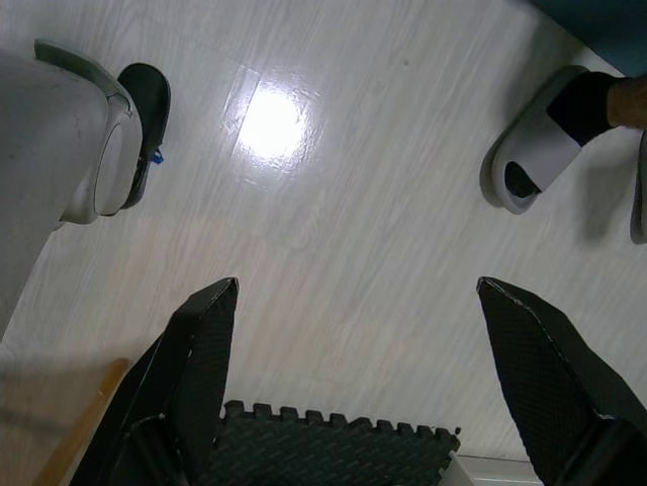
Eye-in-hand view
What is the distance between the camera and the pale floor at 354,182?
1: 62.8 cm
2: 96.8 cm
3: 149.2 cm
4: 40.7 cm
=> 1
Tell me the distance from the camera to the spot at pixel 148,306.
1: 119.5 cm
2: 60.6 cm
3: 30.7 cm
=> 2
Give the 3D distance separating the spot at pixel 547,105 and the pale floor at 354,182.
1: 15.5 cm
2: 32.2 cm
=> 2
